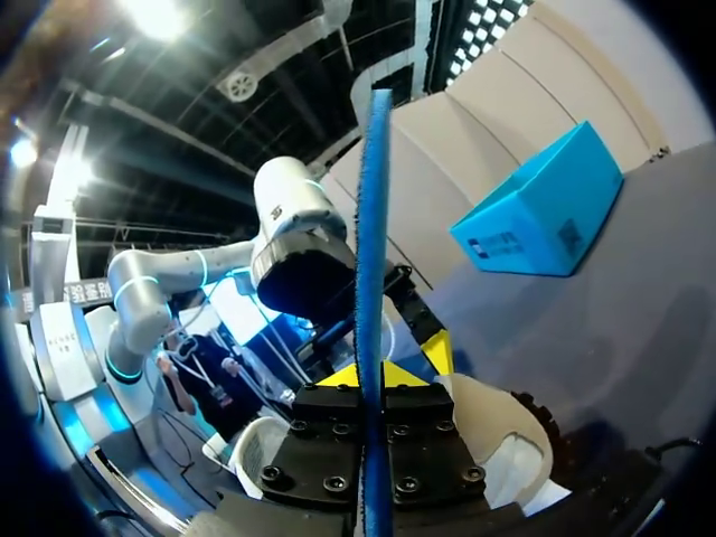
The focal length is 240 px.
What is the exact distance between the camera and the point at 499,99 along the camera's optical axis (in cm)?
146.7

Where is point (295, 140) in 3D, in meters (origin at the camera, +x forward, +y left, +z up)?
(4.439, 1.748, 3.010)

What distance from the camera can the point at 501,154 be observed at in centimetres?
168.5

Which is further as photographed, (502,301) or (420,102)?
(420,102)

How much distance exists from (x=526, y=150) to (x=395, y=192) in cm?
132.0

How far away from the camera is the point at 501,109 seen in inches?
59.47

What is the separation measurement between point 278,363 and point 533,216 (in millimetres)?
2649

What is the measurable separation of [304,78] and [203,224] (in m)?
3.997

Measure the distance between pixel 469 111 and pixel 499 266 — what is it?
2.053 m

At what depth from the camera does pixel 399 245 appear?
185.3 centimetres

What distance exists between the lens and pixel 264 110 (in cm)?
326.1

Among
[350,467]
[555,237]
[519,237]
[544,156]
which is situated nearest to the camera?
[350,467]

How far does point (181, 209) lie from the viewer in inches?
146.41

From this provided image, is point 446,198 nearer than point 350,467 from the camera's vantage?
No

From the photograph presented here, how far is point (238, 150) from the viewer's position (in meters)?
3.682

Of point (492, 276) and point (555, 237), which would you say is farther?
point (492, 276)

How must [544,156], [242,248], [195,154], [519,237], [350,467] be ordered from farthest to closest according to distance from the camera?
[195,154], [242,248], [544,156], [519,237], [350,467]

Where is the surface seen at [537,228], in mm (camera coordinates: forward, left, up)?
(258, -219, 62)

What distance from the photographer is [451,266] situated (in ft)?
5.819

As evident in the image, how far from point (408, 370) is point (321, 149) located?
5983mm

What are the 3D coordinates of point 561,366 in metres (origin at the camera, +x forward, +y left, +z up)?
(0.157, -0.176, -0.086)

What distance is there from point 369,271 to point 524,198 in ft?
0.908

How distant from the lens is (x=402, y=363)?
47.8cm
